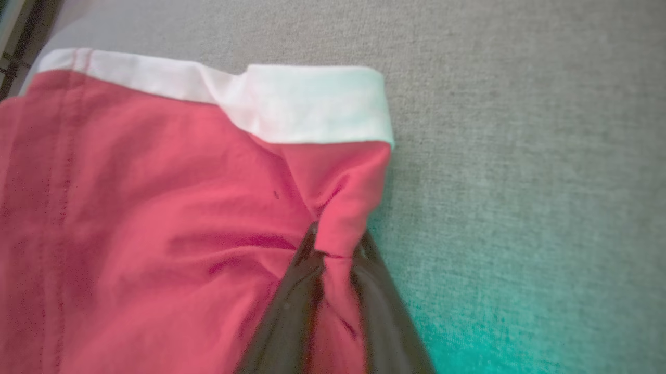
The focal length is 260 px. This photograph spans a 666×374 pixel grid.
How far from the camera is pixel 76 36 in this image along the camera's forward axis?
0.973 ft

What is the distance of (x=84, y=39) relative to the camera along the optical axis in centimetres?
29.3

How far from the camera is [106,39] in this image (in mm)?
260

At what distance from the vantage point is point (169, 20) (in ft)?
0.694

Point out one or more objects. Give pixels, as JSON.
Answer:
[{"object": "red cloth", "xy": [156, 208]}]

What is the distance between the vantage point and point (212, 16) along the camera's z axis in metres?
0.187

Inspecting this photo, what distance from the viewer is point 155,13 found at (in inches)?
8.91
